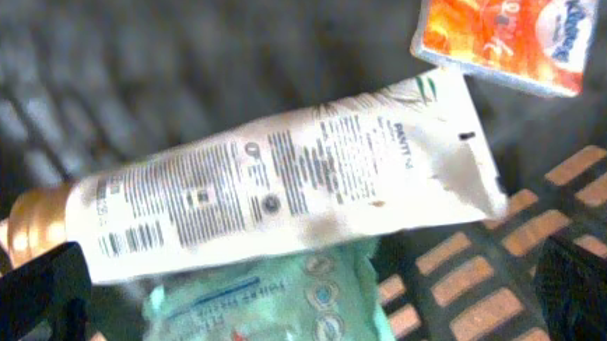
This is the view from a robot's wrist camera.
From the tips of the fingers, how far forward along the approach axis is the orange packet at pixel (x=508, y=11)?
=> About 12.4 centimetres.
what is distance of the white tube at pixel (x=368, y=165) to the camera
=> About 19.6 centimetres.
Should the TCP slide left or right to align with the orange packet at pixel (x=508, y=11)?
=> Right.
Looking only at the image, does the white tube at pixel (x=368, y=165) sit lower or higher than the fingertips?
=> Higher.
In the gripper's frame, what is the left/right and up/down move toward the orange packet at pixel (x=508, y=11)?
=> Right: 8.4 centimetres and up: 2.2 centimetres.
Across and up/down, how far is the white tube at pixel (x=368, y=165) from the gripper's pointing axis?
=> Right: 2.3 centimetres and down: 3.8 centimetres.
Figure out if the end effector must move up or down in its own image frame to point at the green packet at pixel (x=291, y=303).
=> Down.
